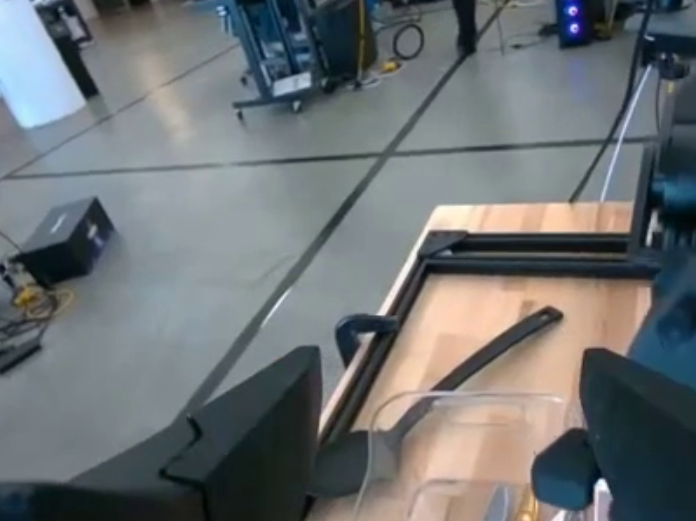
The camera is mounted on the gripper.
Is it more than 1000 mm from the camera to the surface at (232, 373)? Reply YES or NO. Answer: YES
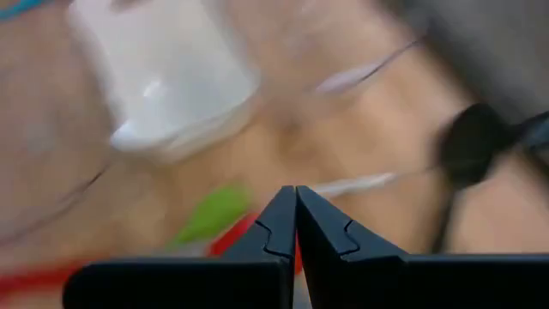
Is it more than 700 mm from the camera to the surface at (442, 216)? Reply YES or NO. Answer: NO
